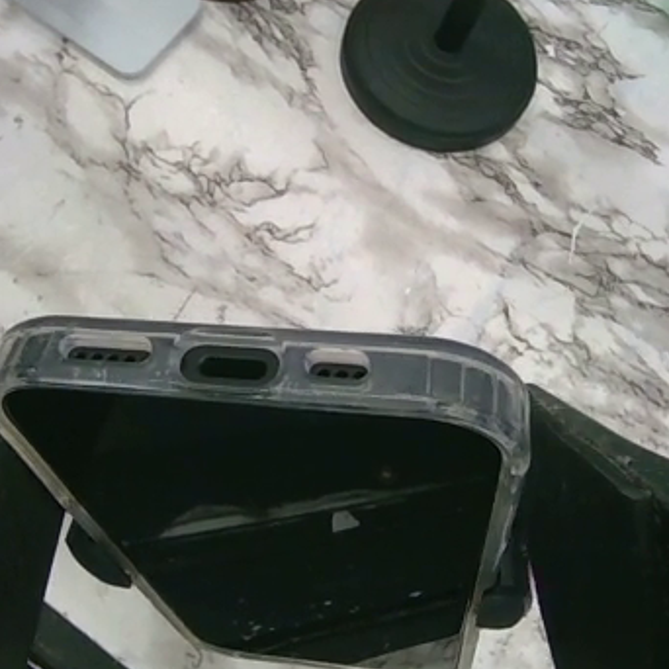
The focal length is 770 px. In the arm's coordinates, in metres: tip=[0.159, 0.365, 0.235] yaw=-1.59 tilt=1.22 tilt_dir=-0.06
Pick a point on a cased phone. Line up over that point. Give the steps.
Cased phone: pixel (253, 515)
Where the gripper would land: (285, 405)
Gap right in the picture: about -0.006 m
Gap up in the picture: about -0.022 m
Picture right, in the arm's axes = (cos(yaw), sin(yaw)) = (cos(-1.59), sin(-1.59)) = (-0.019, -1.000)
Picture up, in the arm's axes = (-sin(yaw), cos(yaw)) = (1.000, -0.019)
Move = gap right * picture right + gap up * picture up = -0.006 * (-0.019, -1.000) + (-0.022) * (1.000, -0.019) = (-0.022, 0.006) m
Target = tip + move = (0.159, 0.365) + (-0.022, 0.006) = (0.137, 0.371) m
Distance to move = sqrt((-0.022)^2 + 0.006^2) = 0.023 m
Already lined up (within 0.02 m)? 0.023 >= 0.02, so no
